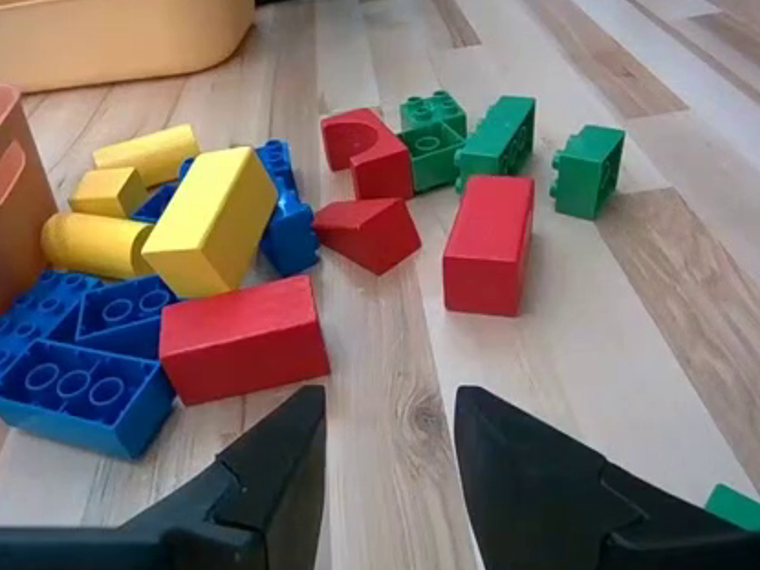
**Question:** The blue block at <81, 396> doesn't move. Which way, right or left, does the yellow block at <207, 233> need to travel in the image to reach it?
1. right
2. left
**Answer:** 2

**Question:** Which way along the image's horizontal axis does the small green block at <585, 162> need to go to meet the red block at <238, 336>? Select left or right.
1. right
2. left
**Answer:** 2

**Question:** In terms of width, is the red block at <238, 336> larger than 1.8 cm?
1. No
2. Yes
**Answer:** 2

